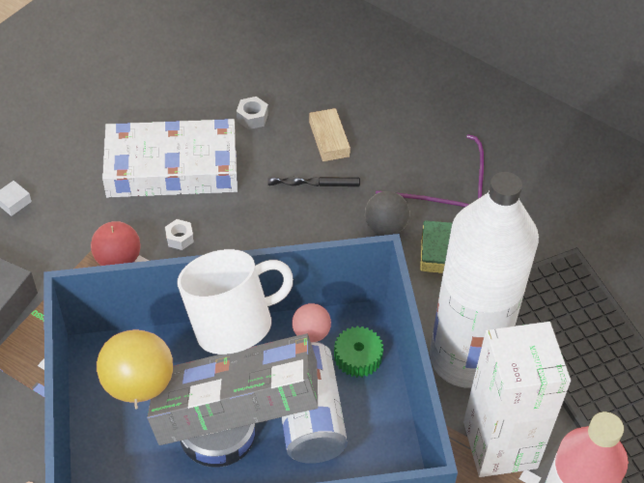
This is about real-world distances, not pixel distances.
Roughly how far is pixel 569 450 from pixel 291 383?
0.924 ft

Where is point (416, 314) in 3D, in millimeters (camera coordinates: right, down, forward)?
(102, 79, 1247)

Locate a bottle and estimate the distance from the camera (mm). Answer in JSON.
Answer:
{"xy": [482, 277], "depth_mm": 1164}

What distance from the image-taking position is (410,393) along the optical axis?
1.299 metres

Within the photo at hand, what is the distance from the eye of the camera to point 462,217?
1.164 m

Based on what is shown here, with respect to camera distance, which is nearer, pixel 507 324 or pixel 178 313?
pixel 507 324

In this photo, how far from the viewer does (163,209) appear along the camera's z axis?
58.40 inches

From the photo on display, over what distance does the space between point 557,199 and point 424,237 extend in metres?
0.201

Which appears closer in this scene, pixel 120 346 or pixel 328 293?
pixel 120 346

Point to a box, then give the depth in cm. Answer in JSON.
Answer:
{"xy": [237, 390], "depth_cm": 118.7}

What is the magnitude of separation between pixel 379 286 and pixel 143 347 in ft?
1.065

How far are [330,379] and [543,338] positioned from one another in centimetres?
24.7

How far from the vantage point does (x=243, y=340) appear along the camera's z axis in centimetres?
124.6

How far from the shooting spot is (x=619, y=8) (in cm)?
145.1

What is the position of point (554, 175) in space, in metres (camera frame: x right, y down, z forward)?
(0.308, -0.088, 1.534)

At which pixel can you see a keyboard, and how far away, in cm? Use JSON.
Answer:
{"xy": [621, 377], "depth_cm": 132.6}

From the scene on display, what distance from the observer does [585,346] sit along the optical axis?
1350 millimetres

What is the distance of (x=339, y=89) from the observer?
5.324ft

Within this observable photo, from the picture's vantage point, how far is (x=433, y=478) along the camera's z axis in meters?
1.135

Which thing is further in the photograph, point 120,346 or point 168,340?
point 168,340
